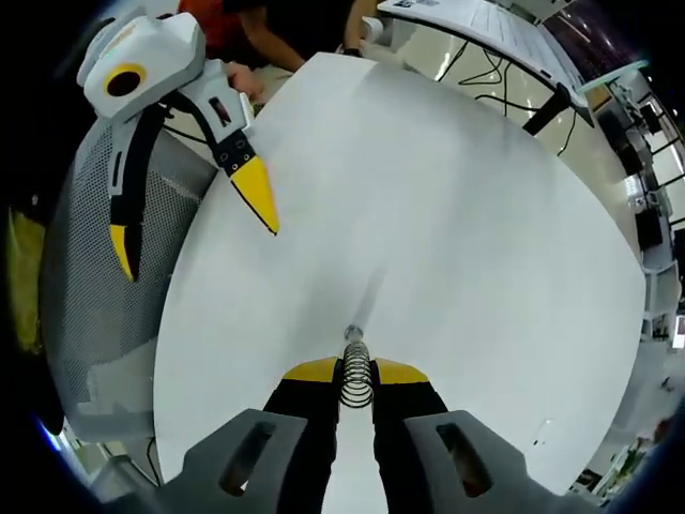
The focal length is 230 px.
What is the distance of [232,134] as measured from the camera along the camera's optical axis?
10.6 centimetres

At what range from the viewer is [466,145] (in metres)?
0.240

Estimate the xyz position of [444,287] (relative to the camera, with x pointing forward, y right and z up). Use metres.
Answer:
(0.213, 0.093, -0.026)

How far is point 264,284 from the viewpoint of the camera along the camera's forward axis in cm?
20.9

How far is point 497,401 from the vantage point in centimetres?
19.5

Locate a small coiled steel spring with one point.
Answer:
(355, 377)

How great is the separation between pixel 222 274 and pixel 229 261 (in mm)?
16

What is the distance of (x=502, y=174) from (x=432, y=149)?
104 millimetres

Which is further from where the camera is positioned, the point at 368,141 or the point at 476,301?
the point at 368,141

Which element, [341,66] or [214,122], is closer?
[214,122]

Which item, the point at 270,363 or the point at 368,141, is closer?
the point at 270,363

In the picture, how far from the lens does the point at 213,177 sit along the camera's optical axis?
0.230 meters

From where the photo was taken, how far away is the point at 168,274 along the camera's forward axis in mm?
225

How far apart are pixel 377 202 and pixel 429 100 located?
0.636ft

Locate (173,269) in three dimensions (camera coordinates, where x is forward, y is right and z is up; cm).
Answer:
(22.9, -23.1, -1.0)

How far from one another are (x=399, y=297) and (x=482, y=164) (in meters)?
0.201

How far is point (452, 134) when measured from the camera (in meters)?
0.242

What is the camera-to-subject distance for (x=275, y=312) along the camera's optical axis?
8.09 inches
